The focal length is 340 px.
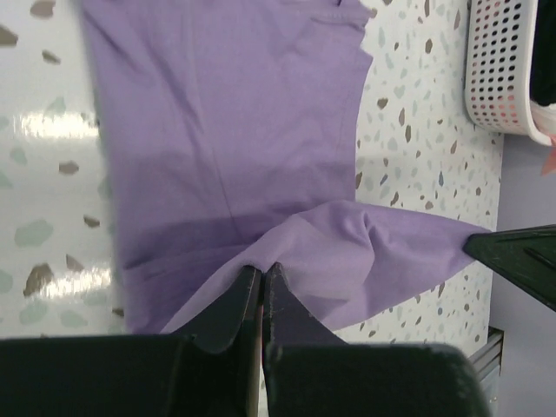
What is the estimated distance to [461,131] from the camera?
0.49 meters

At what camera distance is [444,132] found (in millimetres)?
460

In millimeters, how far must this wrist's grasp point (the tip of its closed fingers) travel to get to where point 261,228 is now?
143

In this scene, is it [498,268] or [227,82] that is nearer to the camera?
[498,268]

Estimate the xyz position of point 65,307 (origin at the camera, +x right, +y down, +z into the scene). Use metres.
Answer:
(-0.136, 0.060, 0.209)

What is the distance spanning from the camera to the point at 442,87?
1.452 feet

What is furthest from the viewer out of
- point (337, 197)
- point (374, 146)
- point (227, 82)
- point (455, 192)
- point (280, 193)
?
point (455, 192)

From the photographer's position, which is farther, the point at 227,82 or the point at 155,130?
the point at 227,82

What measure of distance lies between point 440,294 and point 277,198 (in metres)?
0.35

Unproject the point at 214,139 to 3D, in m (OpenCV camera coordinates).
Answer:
(-0.053, -0.054, 0.256)

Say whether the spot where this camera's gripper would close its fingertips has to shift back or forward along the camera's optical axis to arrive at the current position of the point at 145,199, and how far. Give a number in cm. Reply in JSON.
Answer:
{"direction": "forward", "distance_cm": 8.3}

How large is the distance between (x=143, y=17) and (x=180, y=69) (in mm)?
37

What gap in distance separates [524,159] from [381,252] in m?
0.54

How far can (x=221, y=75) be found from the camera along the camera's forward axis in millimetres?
254

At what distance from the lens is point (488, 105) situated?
445 millimetres

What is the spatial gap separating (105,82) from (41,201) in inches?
3.18

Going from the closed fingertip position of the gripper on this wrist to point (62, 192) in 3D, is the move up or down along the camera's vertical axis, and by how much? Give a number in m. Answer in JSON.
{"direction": "up", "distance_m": 0.036}

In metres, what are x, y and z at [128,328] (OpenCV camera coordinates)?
(-0.108, 0.082, 0.234)

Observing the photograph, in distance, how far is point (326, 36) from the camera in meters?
0.31

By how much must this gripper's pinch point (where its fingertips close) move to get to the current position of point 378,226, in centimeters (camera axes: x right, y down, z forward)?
(6.9, -1.5, 7.1)

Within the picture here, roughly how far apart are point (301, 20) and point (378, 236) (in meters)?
0.20

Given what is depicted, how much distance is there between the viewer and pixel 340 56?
323mm

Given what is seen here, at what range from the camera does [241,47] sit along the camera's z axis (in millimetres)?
261

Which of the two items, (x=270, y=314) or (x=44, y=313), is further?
(x=44, y=313)

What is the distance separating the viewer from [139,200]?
22.9cm

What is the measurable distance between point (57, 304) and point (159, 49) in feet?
0.58

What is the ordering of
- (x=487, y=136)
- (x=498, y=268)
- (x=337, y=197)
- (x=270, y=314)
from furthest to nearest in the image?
(x=487, y=136) > (x=337, y=197) > (x=498, y=268) > (x=270, y=314)
